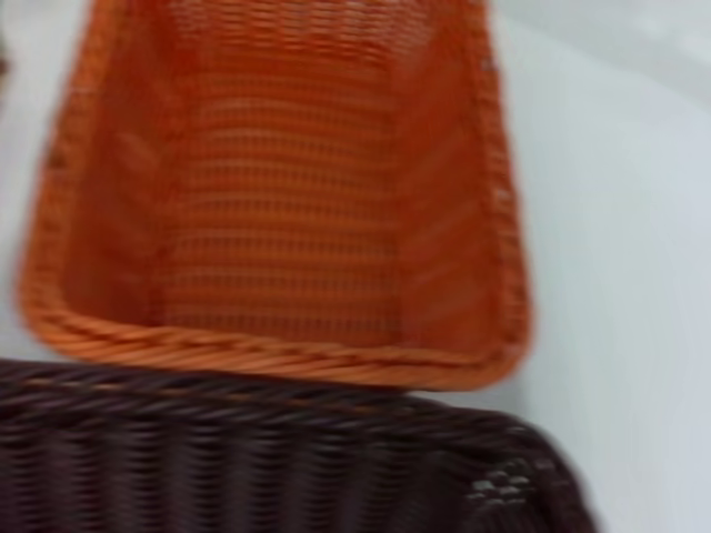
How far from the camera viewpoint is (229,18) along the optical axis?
433 millimetres

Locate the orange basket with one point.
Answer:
(279,189)

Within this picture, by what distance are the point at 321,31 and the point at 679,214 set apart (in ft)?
0.845

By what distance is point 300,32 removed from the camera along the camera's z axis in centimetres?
44.3

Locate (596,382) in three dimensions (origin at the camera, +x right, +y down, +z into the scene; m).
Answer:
(0.124, 0.061, 0.359)

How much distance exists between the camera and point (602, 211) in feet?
1.374

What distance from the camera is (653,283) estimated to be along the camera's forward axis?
39.8 cm

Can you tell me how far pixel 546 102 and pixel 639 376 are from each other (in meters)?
0.197

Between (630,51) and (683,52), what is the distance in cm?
4.6

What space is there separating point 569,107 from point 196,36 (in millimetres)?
252

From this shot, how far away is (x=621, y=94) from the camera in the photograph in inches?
18.83

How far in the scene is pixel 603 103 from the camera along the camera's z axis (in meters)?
0.470

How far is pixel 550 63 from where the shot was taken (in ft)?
1.577

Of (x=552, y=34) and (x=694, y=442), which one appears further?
(x=552, y=34)

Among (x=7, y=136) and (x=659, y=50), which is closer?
(x=7, y=136)

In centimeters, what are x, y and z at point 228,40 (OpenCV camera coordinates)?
(-8.7, -14.7, 43.8)

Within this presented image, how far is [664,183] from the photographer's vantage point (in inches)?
17.28

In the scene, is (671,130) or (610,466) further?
(671,130)
